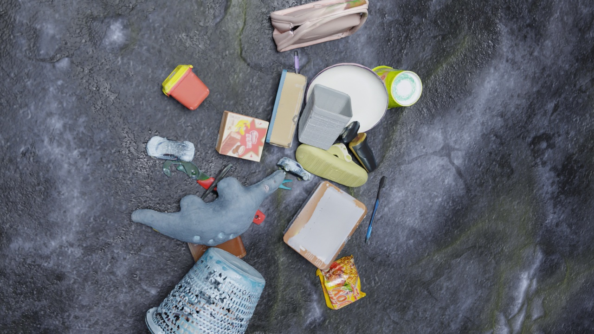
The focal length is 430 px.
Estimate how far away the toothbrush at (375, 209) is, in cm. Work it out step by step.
Opposite edges: (383, 175), (366, 243)
Actual span across the line of sight ≈ 18.6 cm
Span in the image = sqrt((383 - 366)^2 + (243 - 175)^2) = 70 px
Depth = focal length * actual span / span in the image = 430 * 18.6 / 70 = 114.3 cm
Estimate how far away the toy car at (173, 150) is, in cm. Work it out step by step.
Opposite edges: (146, 145), (194, 153)
Actual span across the line of sight ≈ 10.8 cm
Span in the image = sqrt((194 - 146)^2 + (153 - 145)^2) = 49 px
Depth = focal length * actual span / span in the image = 430 * 10.8 / 49 = 94.8 cm
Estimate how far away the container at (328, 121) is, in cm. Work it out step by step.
Opposite edges: (337, 90), (314, 146)
Actual span across the line of sight ≈ 13.8 cm
Span in the image = sqrt((337 - 314)^2 + (146 - 90)^2) = 61 px
Depth = focal length * actual span / span in the image = 430 * 13.8 / 61 = 97.3 cm
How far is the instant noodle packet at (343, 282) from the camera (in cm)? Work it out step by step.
Opposite edges: (334, 261), (349, 303)
Actual span across the line of sight ≈ 12.0 cm
Span in the image = sqrt((349 - 334)^2 + (303 - 261)^2) = 45 px
Depth = focal length * actual span / span in the image = 430 * 12.0 / 45 = 114.7 cm
